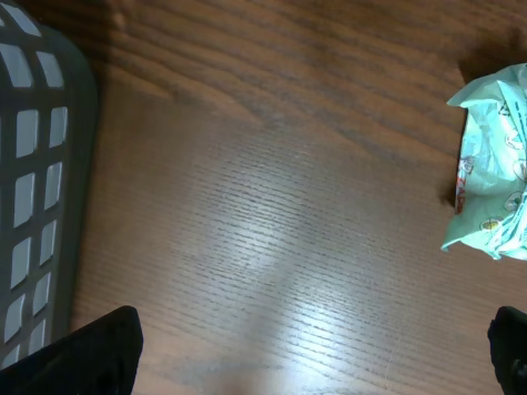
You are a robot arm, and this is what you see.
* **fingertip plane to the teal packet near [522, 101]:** 4.5 inches
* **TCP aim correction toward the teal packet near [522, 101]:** right 4.2 inches; up 1.5 inches
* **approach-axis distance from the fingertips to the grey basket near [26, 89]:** 3.7 inches
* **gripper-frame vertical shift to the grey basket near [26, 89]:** up 1.8 inches
